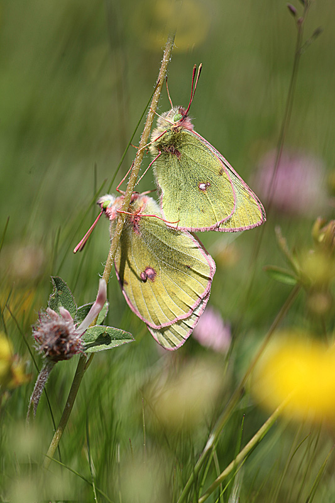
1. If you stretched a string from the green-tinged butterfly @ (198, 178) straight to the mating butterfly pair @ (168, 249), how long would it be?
roughly 1.6 centimetres
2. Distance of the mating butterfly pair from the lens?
roughly 14.3 centimetres
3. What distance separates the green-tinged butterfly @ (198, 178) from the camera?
roughly 14.2 centimetres
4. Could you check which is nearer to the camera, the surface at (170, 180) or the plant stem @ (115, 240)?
the plant stem @ (115, 240)
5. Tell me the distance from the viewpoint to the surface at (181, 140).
roughly 14.0 centimetres
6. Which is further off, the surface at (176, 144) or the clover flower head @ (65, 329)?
the surface at (176, 144)
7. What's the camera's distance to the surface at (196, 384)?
roughly 14.8 centimetres
